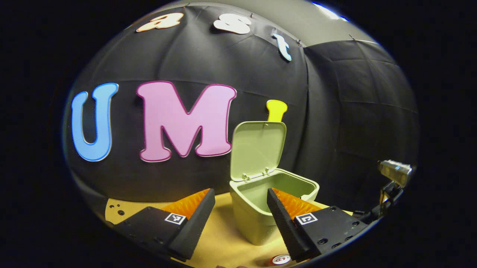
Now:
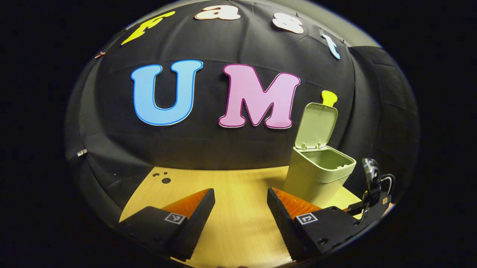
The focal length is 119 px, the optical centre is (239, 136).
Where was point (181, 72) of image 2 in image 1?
[99, 99]
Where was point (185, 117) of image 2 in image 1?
[108, 152]
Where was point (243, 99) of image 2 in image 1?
[162, 127]
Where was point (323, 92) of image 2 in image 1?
[268, 102]
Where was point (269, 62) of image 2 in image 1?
[194, 73]
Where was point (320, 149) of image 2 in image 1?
[269, 175]
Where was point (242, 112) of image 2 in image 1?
[164, 143]
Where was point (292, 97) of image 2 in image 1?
[226, 115]
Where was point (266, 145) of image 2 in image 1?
[204, 175]
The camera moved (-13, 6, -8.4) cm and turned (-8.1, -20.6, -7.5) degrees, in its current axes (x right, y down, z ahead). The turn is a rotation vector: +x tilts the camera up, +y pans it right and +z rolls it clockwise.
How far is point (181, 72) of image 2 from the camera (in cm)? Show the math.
Same point in image 1: (99, 99)
Lens distortion: too large to triangulate
Depth by eye: about 35.2 cm
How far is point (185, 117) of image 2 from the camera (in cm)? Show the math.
Same point in image 1: (108, 152)
Lens distortion: too large to triangulate
Depth by eye: about 44.6 cm
